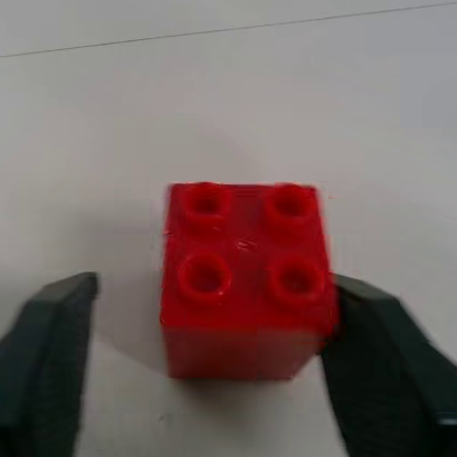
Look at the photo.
Operator: Longest side of the red cube — how long? Tell me briefly.
Robot: Approximately 4.4 cm.
Operator: Planning a pinch grasp: is the red cube narrower than the 1 cm finger gap? Yes or no?
Robot: No.
